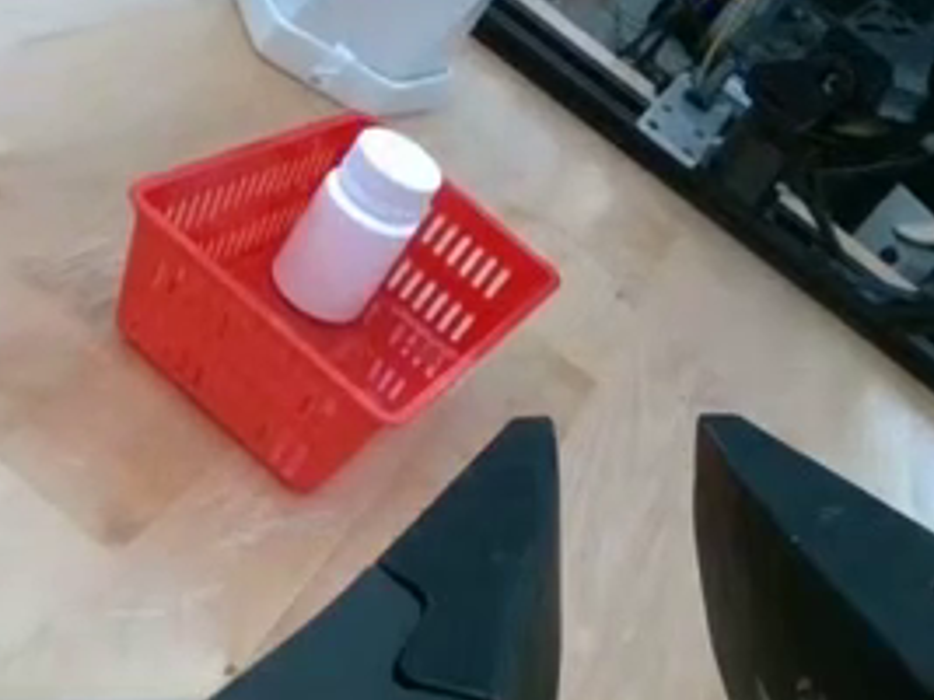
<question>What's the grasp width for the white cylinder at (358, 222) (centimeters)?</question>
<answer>3.9cm</answer>
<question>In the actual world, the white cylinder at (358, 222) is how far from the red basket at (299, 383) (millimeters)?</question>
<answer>83mm</answer>
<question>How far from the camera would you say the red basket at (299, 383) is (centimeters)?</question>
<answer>35.3cm</answer>
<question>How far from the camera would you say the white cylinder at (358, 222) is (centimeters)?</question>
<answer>41.7cm</answer>
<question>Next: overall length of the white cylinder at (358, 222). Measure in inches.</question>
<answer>3.0in</answer>
